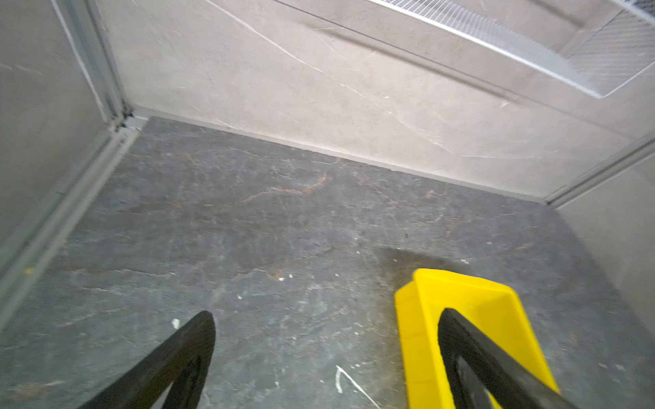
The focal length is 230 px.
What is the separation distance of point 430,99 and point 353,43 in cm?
18.9

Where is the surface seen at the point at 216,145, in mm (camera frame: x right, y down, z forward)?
(-210, -94, 437)

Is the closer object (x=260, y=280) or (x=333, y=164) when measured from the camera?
(x=260, y=280)

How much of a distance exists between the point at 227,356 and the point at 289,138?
1.242 ft

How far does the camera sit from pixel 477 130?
52.8cm

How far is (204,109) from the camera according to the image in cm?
44.7

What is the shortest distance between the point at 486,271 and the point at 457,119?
30.6 cm

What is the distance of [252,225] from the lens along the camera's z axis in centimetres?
36.4

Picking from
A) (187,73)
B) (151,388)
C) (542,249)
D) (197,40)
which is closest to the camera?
(151,388)

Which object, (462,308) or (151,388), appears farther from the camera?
(462,308)

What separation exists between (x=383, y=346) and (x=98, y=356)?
0.328m

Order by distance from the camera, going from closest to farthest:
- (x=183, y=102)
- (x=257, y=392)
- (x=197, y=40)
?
1. (x=257, y=392)
2. (x=197, y=40)
3. (x=183, y=102)

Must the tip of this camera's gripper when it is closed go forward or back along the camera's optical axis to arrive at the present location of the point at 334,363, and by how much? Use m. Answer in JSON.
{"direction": "forward", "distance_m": 0.199}

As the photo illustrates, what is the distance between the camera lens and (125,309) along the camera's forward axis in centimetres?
25.9

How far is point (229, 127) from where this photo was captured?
0.473m

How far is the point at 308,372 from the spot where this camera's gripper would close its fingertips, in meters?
0.239

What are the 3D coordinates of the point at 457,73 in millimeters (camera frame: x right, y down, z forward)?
(244, -216, 427)

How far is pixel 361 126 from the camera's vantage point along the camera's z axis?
19.45 inches

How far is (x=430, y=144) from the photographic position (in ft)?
1.784

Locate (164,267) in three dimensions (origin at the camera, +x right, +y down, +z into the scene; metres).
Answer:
(-0.209, 0.084, 0.295)

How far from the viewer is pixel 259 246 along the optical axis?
349mm

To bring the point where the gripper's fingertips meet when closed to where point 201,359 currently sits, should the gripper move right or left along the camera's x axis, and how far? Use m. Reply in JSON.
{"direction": "left", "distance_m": 0.047}

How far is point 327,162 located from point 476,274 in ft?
1.217

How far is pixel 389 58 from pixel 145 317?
1.624 ft

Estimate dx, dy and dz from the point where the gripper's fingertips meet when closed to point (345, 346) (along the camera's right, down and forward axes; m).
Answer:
(0.026, 0.137, 0.214)

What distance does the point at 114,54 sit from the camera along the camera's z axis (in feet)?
1.236

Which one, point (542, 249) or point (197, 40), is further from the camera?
point (542, 249)
